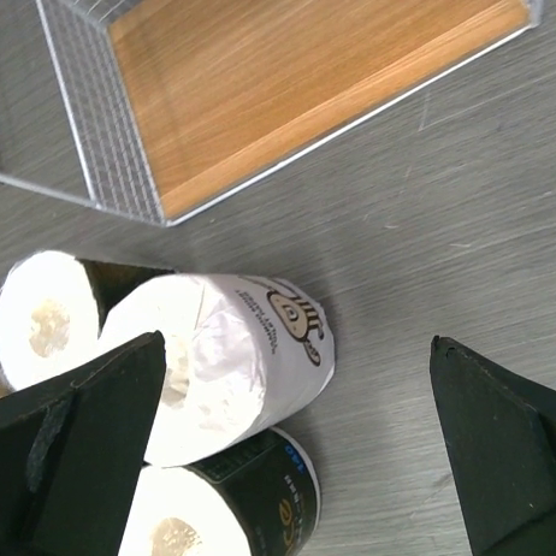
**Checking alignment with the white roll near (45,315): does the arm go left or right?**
left

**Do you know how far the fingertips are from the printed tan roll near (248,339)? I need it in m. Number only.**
0.086

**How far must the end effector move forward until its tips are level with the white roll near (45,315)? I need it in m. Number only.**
0.094

